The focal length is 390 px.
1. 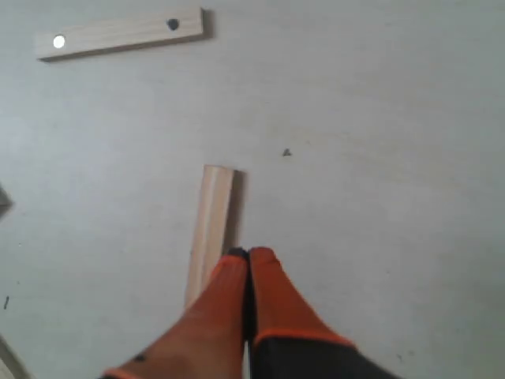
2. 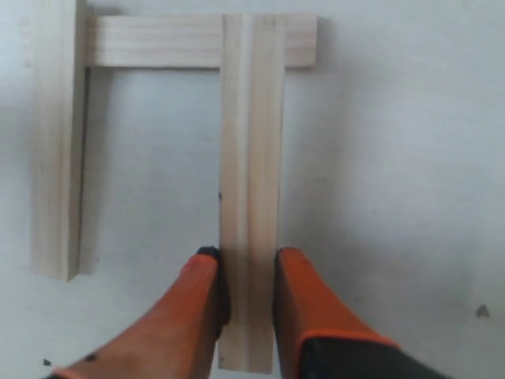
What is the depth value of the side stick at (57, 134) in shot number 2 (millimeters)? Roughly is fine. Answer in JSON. {"value_mm": 147}
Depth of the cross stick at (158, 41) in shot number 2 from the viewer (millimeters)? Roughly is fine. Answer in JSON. {"value_mm": 139}
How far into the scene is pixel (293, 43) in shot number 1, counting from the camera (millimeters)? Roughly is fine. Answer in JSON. {"value_mm": 221}
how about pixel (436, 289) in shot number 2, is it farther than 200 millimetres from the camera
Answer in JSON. {"value": false}
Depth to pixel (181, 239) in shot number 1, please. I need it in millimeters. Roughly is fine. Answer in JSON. {"value_mm": 229}
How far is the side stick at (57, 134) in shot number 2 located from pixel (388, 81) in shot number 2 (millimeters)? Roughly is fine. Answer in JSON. {"value_mm": 122}
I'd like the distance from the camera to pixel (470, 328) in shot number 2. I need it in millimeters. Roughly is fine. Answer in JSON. {"value_mm": 140}
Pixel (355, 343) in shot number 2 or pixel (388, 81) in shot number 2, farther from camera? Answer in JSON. {"value": "pixel (388, 81) in shot number 2"}
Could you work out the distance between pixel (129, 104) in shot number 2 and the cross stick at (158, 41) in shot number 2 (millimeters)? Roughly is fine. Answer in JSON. {"value_mm": 27}
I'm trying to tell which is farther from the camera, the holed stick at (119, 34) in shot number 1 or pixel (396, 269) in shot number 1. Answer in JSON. {"value": "holed stick at (119, 34) in shot number 1"}
